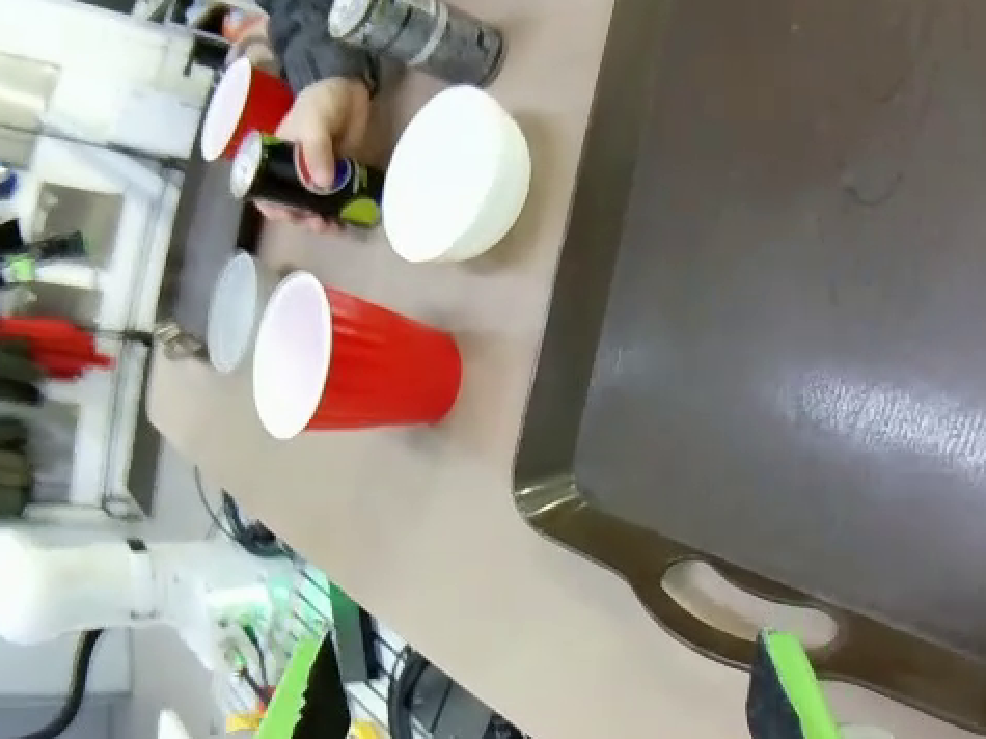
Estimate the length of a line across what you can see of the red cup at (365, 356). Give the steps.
Real size ~ 13.4 cm
Opposite edges: (254, 356), (459, 356)
Size in the image = 459 - 254 = 205 px
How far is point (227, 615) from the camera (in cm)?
90.7
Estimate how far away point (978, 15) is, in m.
0.246
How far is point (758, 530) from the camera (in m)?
0.320
